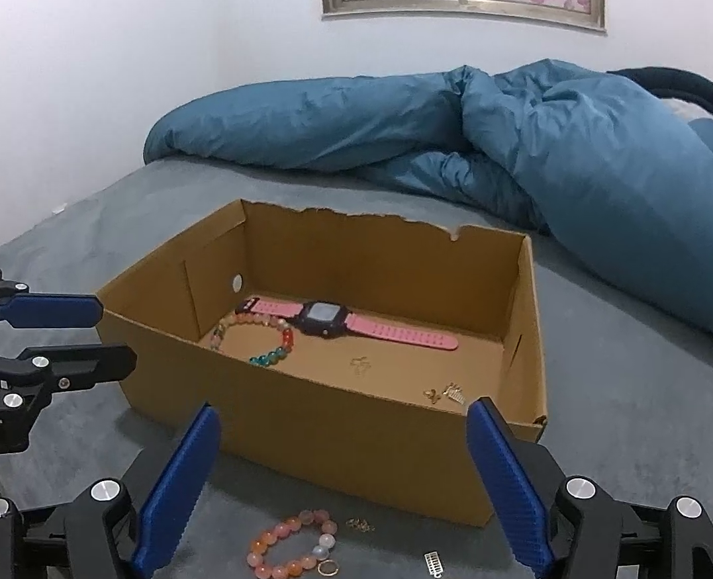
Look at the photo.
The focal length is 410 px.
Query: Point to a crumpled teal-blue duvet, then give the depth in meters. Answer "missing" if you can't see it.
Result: [631, 180], 0.367 m
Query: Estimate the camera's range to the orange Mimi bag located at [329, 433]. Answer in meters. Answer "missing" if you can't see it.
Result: missing
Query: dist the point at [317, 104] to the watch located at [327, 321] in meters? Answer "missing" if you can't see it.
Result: 0.526
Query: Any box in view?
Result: Yes.
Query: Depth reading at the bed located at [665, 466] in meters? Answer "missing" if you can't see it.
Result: 0.242
